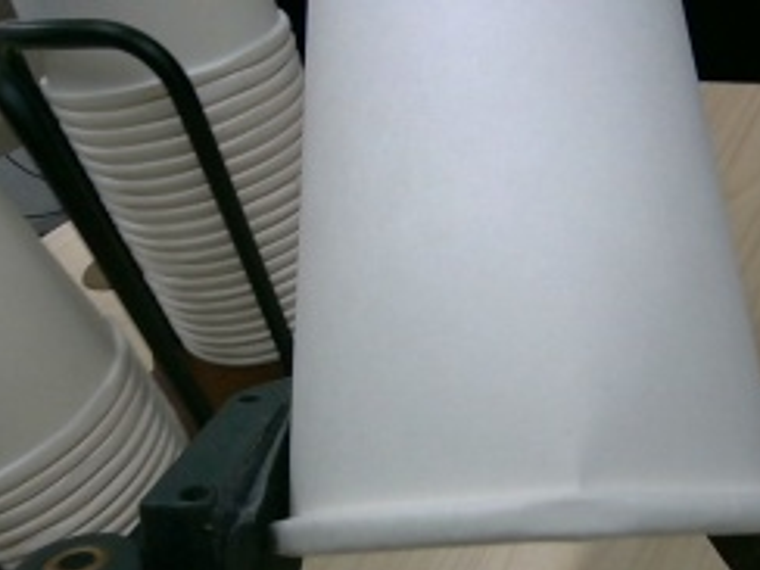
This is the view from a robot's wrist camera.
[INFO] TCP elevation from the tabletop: 3.1 in
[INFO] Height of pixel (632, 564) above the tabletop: 0.0 in
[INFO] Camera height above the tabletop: 6.3 in
